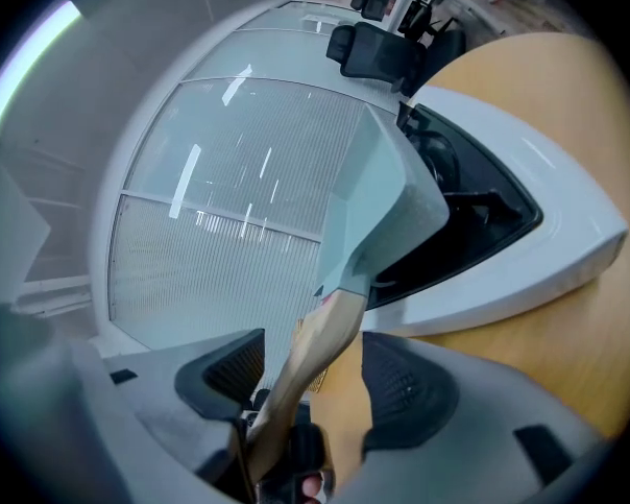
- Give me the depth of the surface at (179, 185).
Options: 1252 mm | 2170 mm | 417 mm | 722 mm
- 722 mm
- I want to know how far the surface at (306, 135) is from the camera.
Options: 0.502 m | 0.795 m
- 0.795 m
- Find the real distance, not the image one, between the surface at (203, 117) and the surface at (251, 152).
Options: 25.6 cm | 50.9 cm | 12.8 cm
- 50.9 cm
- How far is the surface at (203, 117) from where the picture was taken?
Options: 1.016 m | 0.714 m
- 0.714 m
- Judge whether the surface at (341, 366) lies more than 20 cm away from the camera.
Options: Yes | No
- Yes
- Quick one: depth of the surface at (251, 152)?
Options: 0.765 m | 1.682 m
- 0.765 m
